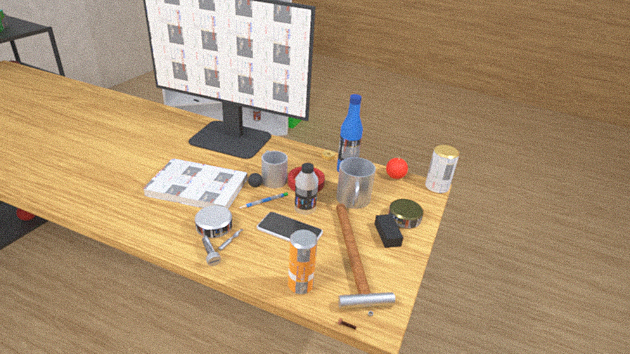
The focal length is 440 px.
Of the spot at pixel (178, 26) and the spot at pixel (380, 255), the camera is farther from the spot at pixel (178, 26).
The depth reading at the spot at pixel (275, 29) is 114 cm.
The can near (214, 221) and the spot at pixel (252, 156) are 34 cm apart.
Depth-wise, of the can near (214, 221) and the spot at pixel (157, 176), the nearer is the can near (214, 221).
